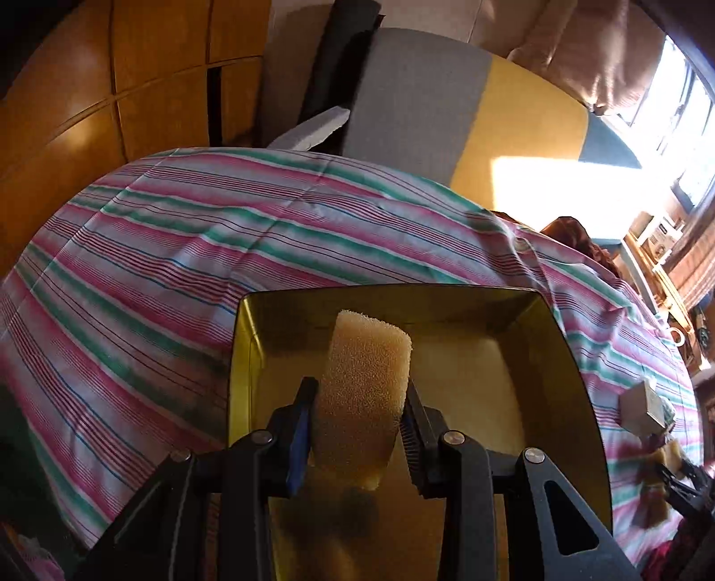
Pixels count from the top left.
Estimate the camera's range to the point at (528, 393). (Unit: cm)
22.3 centimetres

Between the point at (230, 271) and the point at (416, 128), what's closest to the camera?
the point at (230, 271)

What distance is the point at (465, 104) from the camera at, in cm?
59.9 centimetres

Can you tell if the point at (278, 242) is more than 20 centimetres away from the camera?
yes

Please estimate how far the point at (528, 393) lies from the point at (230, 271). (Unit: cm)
31.9 centimetres

